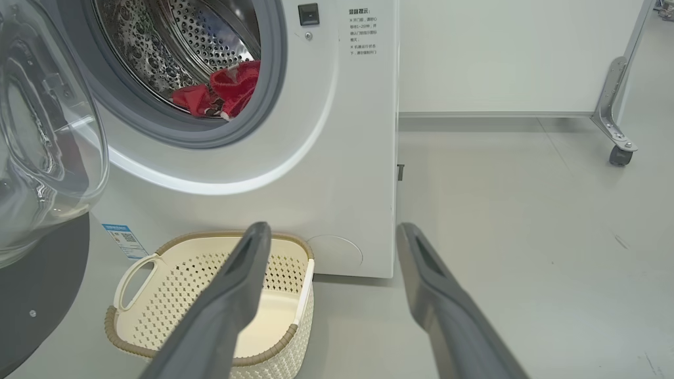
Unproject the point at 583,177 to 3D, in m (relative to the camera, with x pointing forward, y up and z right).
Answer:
(0.783, 0.028, 0.583)

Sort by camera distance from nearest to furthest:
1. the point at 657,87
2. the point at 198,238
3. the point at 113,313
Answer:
the point at 113,313
the point at 198,238
the point at 657,87

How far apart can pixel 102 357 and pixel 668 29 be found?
259.1 cm

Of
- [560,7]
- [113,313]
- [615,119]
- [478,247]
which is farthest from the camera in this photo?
[615,119]

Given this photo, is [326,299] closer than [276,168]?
No

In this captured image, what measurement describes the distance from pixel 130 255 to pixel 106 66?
1.252 ft

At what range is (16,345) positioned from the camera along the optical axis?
0.780ft

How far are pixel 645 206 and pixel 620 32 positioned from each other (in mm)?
410

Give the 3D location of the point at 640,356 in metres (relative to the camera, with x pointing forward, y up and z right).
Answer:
(0.451, -0.237, 0.431)

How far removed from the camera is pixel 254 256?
81 millimetres

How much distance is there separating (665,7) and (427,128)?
1.975 metres

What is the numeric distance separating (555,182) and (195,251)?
31.53 inches

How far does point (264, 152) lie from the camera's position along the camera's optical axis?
0.453 metres

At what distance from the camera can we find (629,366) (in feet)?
1.446

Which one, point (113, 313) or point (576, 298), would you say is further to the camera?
point (576, 298)

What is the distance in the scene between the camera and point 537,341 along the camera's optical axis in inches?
18.91

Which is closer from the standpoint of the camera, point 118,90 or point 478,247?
point 118,90

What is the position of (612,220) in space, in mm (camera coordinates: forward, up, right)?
(666, -63, 558)

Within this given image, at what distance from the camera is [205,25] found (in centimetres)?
66.5

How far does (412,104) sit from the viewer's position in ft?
3.170

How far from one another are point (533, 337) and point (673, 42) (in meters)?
1.833

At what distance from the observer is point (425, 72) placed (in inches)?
35.51

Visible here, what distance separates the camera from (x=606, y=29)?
769 mm
